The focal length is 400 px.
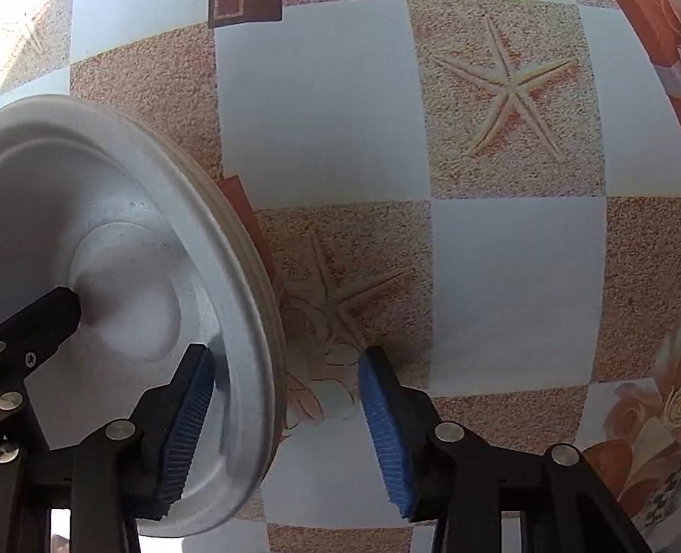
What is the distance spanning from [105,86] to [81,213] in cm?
4.8

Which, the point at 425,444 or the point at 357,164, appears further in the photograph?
the point at 357,164

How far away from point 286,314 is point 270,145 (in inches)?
2.10

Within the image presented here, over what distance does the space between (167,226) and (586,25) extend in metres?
0.158

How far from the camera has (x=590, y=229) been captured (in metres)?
0.112

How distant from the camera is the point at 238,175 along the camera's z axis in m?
0.118

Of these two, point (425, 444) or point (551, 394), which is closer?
point (425, 444)

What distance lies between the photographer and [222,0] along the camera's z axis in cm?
10.5

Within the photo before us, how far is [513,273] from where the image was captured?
0.118 metres

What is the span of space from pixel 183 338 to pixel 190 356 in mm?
24

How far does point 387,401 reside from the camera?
0.313ft

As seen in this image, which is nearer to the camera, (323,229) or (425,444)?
(425,444)

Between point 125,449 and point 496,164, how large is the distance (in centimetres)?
12.2

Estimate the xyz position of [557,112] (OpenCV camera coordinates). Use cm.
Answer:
(7.1, -5.0, 10.5)

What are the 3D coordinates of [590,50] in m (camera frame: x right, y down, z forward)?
(0.087, -0.072, 0.098)

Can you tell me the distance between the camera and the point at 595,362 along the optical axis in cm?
12.1

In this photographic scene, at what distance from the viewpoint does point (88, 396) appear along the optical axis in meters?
0.133

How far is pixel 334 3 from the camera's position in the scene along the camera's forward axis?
10.4 centimetres

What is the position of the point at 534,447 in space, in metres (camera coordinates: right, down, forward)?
(0.076, 0.065, 0.130)

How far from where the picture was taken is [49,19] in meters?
0.108

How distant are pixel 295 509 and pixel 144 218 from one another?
0.128 meters
